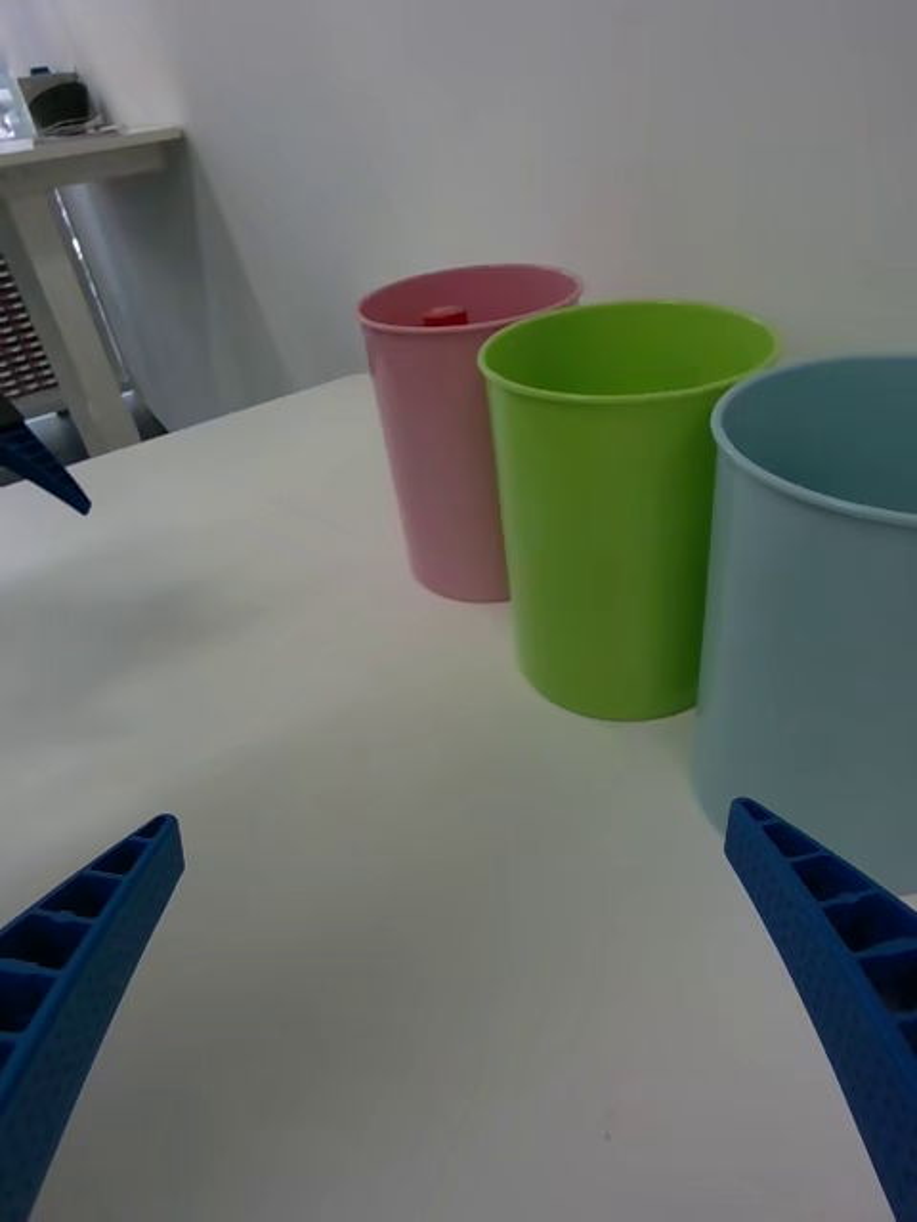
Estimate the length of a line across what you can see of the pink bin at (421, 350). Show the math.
Real size ≈ 23.6 cm
Opposite edges: (408, 553), (478, 266)
Apparent size = sqrt((478 - 408)^2 + (553 - 266)^2) = 295 px
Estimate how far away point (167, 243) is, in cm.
181.6
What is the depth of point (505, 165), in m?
0.710
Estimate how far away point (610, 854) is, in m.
0.409
